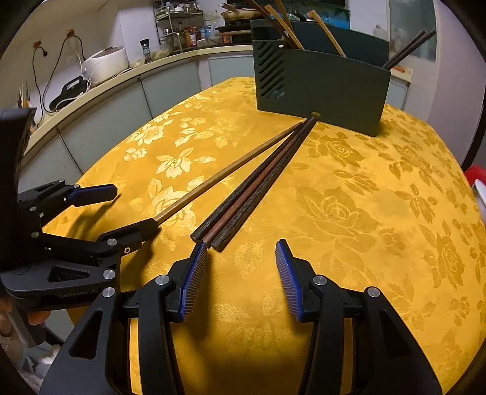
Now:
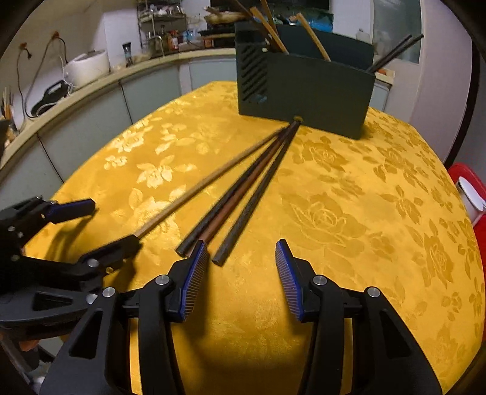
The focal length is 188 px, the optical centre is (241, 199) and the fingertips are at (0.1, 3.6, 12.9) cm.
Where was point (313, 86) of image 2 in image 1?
[330, 82]
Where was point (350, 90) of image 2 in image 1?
[366, 86]
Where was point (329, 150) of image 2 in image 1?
[345, 146]
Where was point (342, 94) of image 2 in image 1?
[358, 91]
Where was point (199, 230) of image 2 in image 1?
[214, 219]
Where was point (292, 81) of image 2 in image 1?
[309, 77]
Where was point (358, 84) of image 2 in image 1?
[373, 80]
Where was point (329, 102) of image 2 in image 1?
[345, 98]
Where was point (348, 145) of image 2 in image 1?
[364, 142]
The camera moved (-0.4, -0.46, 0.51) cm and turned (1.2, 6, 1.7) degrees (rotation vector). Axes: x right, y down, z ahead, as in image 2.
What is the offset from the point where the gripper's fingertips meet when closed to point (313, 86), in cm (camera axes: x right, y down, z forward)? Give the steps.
Same point in image 1: (330, 82)
Lens distortion: too large to triangulate
Depth by eye ≈ 21.8 cm
Right of the camera ≈ 10.4 cm
Down from the camera ≈ -16.2 cm
Offset = (right, down, depth) − fingertips = (10.4, -16.2, 21.8) − (0.1, 3.6, 12.9) = (10.3, -19.8, 8.9) cm
Between the fingers? no
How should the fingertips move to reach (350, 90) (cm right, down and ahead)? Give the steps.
Same point in image 1: (366, 86)
Lens distortion: too large to triangulate
Depth by eye ≈ 19.6 cm
Right of the camera ≈ 15.3 cm
Down from the camera ≈ -15.3 cm
Offset = (right, down, depth) − fingertips = (15.3, -15.3, 19.6) − (0.1, 3.6, 12.9) = (15.2, -18.9, 6.7) cm
Between the fingers? no
